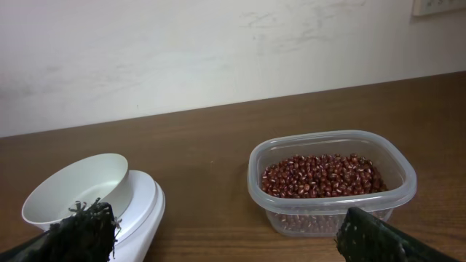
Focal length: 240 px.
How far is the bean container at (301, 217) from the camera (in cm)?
22.4
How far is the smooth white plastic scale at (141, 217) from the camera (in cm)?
28.3
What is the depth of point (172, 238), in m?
0.296
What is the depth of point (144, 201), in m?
0.306
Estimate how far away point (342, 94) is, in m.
0.555
